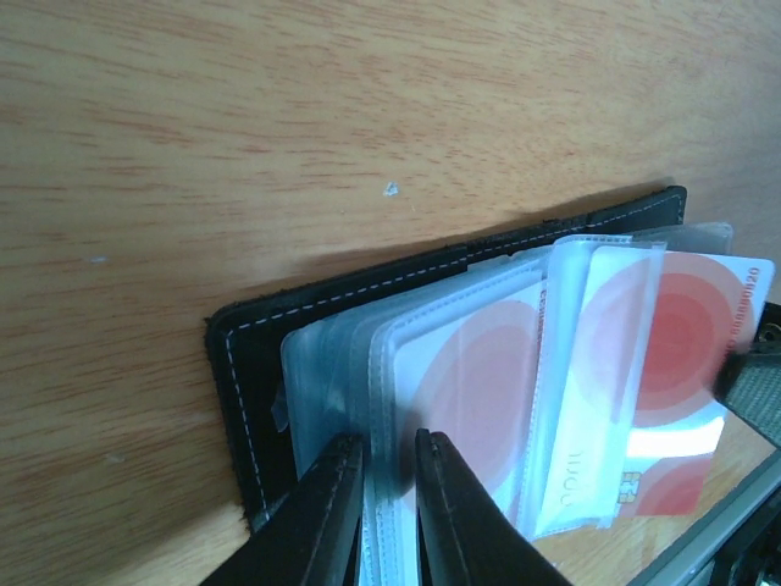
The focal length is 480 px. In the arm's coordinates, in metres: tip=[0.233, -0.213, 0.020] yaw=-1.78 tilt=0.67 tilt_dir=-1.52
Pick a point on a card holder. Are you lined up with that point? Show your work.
Card holder: at (248, 330)
Where the gripper would land if lowered straight down: (389, 458)
Offset right in the picture ≈ -0.024 m
Offset up in the picture ≈ 0.030 m
Picture right, in the arm's axes = (cos(yaw), sin(yaw)) = (cos(-1.78), sin(-1.78)) = (-0.208, -0.978)
Picture up, in the arm's axes = (-sin(yaw), cos(yaw)) = (0.978, -0.208)
Move = offset right × picture right + offset up × picture up = -0.024 × (-0.208, -0.978) + 0.030 × (0.978, -0.208) = (0.034, 0.017) m
Target = tip + move = (0.233, -0.213) + (0.034, 0.017) = (0.267, -0.196) m
Length of the move = √(0.034² + 0.017²) = 0.038 m
Lined up (within 0.02 m)? 0.038 ≥ 0.02, so no
